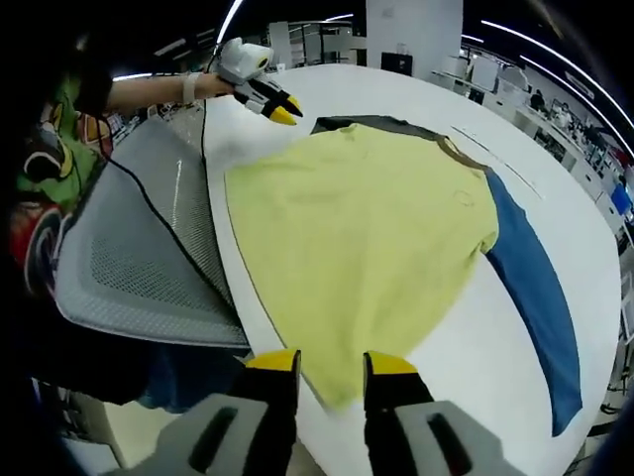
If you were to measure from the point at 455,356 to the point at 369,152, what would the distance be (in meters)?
0.311

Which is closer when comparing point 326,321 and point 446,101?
point 326,321

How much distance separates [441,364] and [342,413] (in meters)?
0.091

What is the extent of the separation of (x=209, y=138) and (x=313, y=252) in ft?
1.594

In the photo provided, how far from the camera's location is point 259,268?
205 mm

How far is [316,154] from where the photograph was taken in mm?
316

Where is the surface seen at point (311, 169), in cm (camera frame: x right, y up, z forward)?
(-2.4, 12.6, 29.2)

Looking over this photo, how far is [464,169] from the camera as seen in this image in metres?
0.285

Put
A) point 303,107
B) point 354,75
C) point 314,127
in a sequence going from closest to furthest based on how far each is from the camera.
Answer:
point 314,127, point 303,107, point 354,75

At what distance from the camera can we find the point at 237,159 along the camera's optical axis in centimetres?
33.7

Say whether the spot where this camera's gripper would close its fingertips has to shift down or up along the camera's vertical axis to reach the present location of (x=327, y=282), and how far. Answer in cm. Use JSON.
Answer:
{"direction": "up", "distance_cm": 2.9}

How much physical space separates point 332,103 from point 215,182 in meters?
0.412

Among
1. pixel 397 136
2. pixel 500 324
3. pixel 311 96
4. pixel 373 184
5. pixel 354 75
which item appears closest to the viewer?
pixel 500 324

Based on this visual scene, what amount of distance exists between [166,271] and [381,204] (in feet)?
0.806

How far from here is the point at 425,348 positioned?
0.498 feet

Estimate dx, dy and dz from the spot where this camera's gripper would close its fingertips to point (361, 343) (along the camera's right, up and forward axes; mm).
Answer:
(16, -18, 32)

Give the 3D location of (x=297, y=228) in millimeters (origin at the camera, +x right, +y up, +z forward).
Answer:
(-34, 28, 230)

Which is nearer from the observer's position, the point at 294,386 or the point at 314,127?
the point at 294,386

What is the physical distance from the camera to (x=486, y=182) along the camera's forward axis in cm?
26.3

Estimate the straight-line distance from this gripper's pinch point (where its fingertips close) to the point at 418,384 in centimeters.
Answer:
6.3

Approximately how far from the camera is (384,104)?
0.478m

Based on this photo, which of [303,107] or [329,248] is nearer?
[329,248]

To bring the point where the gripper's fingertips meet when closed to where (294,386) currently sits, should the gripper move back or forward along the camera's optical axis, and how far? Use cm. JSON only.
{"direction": "back", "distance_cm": 5.2}

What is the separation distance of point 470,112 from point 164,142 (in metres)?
0.942

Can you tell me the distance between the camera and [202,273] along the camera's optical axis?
7.30 inches

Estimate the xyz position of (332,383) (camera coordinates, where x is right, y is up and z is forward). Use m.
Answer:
(0.003, -0.102, 0.143)

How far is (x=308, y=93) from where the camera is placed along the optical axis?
22.68 inches
